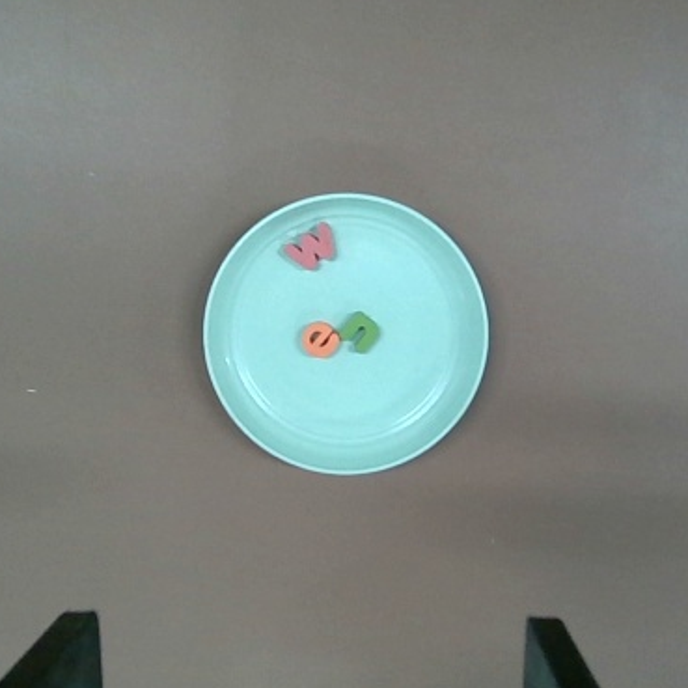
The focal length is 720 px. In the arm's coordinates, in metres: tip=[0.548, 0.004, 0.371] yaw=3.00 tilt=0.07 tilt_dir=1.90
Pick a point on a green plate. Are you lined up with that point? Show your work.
Green plate: at (409, 409)
Going straight down, the gripper lands at: (331, 364)
Gap right in the picture: about 0.056 m
Gap up in the picture: about -0.034 m
Picture right, in the arm's axes = (cos(yaw), sin(yaw)) = (cos(3.00), sin(3.00)) = (-0.990, 0.141)
Picture up, in the arm's axes = (-sin(yaw), cos(yaw)) = (-0.141, -0.990)
Move = gap right * picture right + gap up * picture up = 0.056 * (-0.990, 0.141) + (-0.034) * (-0.141, -0.990) = (-0.051, 0.042) m
New position = tip + move = (0.548, 0.004) + (-0.051, 0.042) = (0.497, 0.046) m
Length of the move = sqrt((-0.051)^2 + 0.042^2) = 0.066 m
Lined up (within 0.02 m)? 0.066 >= 0.02, so no
